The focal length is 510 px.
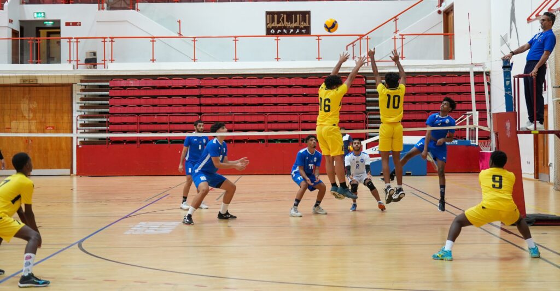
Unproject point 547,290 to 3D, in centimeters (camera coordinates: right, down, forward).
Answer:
(222, 120, 421)

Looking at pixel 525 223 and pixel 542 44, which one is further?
pixel 542 44

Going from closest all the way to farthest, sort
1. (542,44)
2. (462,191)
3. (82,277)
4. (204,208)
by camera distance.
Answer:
(82,277) < (542,44) < (204,208) < (462,191)

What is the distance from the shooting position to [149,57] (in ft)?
63.5

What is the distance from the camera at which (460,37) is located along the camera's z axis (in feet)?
62.4

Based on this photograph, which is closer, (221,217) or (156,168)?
(221,217)

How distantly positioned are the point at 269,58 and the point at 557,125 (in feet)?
37.7

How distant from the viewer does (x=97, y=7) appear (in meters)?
21.4

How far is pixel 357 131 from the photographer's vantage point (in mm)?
8992

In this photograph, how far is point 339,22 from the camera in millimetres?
21234

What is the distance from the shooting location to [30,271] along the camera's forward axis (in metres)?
4.52

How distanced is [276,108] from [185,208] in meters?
10.4

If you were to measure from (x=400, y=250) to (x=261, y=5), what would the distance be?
1724 cm

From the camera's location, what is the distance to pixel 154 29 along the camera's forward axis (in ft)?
65.0

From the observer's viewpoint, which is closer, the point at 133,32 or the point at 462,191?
the point at 462,191

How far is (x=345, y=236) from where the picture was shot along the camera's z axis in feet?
22.4

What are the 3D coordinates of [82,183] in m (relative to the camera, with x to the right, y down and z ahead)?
(-6.47, 1.24, 16.67)

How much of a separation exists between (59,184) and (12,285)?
12.4m

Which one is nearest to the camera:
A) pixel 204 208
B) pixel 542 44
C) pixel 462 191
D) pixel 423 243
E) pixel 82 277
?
pixel 82 277

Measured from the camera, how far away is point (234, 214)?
914 centimetres

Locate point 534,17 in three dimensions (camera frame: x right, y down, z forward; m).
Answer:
(6.90, -3.48, 13.81)

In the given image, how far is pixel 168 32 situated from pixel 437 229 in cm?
1527

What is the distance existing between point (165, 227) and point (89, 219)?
5.95 ft
